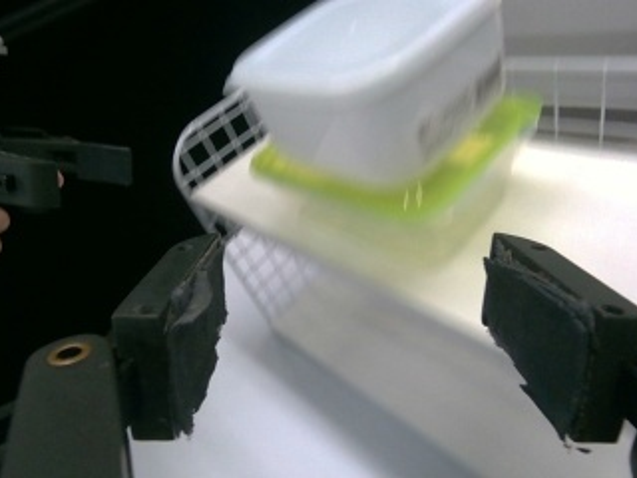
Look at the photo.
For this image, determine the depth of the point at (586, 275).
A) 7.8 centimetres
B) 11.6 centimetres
A

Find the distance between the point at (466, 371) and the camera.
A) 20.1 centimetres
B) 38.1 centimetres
B

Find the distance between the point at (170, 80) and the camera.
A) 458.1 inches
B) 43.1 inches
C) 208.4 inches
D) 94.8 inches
B

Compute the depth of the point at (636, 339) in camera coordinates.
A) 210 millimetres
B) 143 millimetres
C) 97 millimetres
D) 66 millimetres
D

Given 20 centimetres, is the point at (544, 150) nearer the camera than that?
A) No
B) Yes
A

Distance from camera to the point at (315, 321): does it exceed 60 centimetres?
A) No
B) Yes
A

